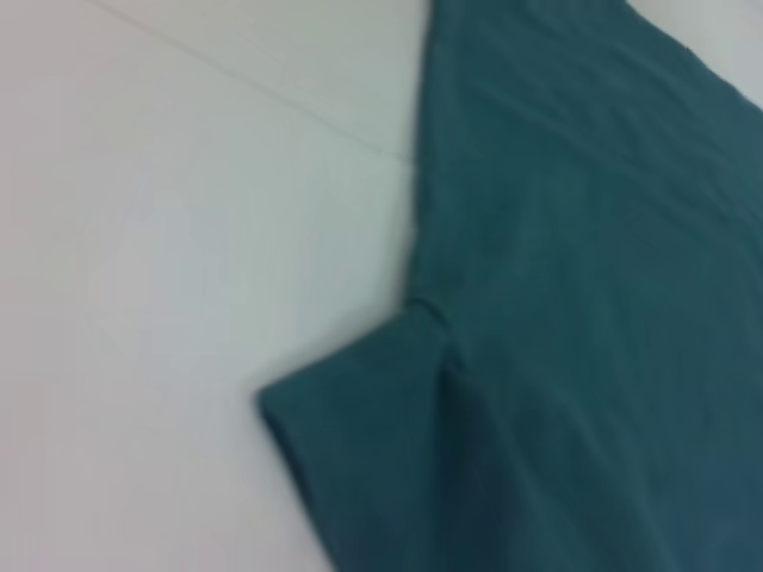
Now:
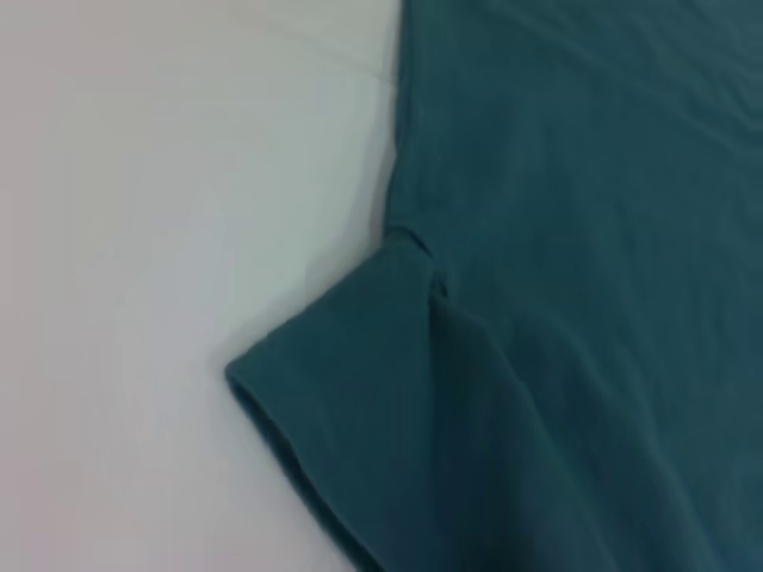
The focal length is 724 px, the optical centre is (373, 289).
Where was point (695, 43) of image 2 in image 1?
[678, 135]
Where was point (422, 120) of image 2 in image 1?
[438, 200]
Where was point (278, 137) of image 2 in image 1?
[313, 211]
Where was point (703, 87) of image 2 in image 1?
[685, 176]
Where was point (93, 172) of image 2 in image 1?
[155, 238]
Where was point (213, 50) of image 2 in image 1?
[259, 130]
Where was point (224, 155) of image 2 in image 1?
[267, 226]
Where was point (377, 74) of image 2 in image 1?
[399, 155]
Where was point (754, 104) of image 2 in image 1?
[730, 193]
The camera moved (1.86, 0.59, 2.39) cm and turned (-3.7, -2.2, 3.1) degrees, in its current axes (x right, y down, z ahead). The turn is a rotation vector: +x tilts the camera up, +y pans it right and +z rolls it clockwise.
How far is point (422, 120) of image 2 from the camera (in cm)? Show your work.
Match in image 1: (438, 200)
Lens distortion: small
Without the rotation = (438, 200) rotated by (3.7, 2.2, -3.1) degrees = (461, 147)
Disparity in x = 461 − 422 = 39 px
Pixels from centre = 461 − 373 = 88 px
Depth = (focal length × move right − pixels from centre × move ahead) / disparity = (724 × 1.86 − 88 × 2.39) / 39 = (1346.64 − 210.32) / 39 = 1136.32 / 39 = 29.1 cm
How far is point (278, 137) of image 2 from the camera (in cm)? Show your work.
Match in image 1: (313, 211)
Lens distortion: small
Without the rotation = (313, 211) rotated by (3.7, 2.2, -3.1) degrees = (335, 166)
Disparity in x = 335 − 278 = 57 px
Pixels from centre = 335 − 373 = -38 px
Depth = (focal length × move right − pixels from centre × move ahead) / disparity = (724 × 1.86 − (-38) × 2.39) / 57 = (1346.64 − (-90.82)) / 57 = 1437.46 / 57 = 25.2 cm
